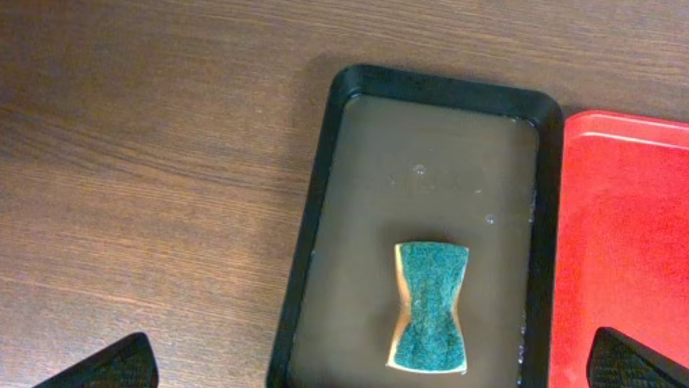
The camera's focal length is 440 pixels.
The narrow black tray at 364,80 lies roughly 32 centimeters from the fingertips.
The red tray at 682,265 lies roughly 36 centimeters from the fingertips.
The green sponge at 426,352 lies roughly 22 centimeters from the fingertips.
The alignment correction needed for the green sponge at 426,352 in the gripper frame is 4 centimeters to the right and 16 centimeters down.
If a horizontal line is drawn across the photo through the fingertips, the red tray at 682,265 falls above it.
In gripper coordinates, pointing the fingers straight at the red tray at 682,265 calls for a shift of 25 centimeters to the right and 13 centimeters down.
